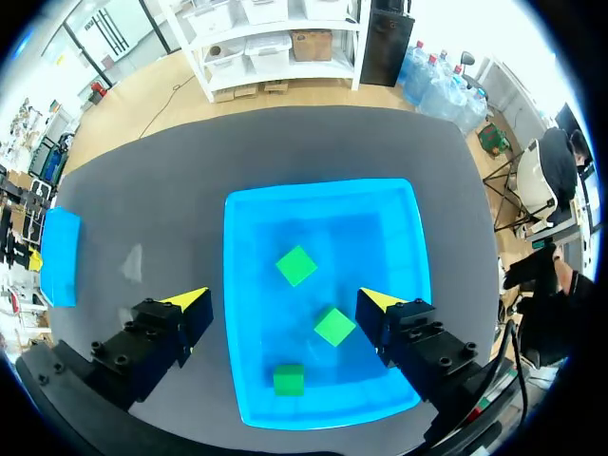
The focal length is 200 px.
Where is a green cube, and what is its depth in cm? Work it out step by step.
Position in the image: (296, 265)
Endpoints: (284, 276), (308, 256)
Span in the image = √((308 − 284)² + (276 − 256)²) = 31 px
Real span ≈ 2.9 cm
Distance = focal length × real span / span in the image = 200 × 2.9 / 31 = 18.7 cm
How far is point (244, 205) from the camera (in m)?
0.17
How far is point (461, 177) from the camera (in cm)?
22.9
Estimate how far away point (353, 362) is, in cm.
18.1
